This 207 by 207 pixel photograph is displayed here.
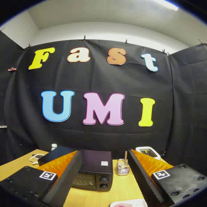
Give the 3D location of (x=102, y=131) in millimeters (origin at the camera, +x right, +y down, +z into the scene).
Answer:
(-6, 269, 826)

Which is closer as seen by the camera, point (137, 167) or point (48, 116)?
point (137, 167)

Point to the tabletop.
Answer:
(94, 203)

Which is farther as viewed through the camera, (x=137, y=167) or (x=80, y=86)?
(x=80, y=86)

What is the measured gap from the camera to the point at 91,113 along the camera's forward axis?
844 millimetres

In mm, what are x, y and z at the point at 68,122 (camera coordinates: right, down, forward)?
(-309, 188, 817)

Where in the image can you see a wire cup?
(123, 167)

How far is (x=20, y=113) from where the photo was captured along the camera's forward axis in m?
0.773

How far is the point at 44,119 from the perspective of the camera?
0.805 meters

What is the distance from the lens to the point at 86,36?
981 millimetres

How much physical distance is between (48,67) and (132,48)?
96.5 cm

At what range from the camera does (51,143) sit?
30.42 inches

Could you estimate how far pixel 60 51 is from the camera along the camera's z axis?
0.915 meters

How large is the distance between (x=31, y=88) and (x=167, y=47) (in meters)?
1.876

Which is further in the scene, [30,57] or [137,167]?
[30,57]

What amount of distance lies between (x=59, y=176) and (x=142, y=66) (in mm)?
1135

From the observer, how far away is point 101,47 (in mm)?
951

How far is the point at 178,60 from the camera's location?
86.4cm

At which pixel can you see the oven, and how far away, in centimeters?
(94, 173), 27.5 centimeters

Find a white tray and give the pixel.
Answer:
(140, 204)

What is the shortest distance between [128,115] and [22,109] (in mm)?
1063

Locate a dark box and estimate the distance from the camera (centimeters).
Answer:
(54, 154), 38.8 centimeters
